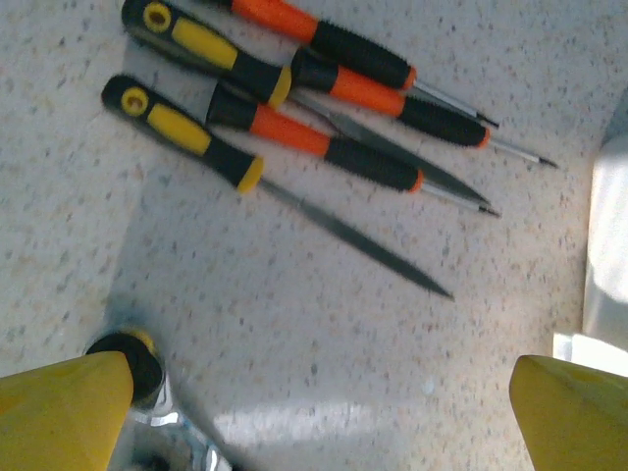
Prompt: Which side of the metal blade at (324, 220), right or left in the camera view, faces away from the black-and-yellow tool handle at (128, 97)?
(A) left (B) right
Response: (B)

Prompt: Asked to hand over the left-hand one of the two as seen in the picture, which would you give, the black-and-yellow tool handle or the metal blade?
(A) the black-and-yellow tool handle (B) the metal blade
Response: (A)

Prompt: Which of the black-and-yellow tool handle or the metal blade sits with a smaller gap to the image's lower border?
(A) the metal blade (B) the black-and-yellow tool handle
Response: (A)

